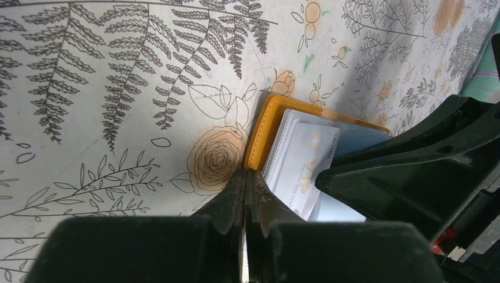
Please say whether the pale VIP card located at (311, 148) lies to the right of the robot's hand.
yes
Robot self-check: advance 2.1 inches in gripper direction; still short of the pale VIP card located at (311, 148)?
no
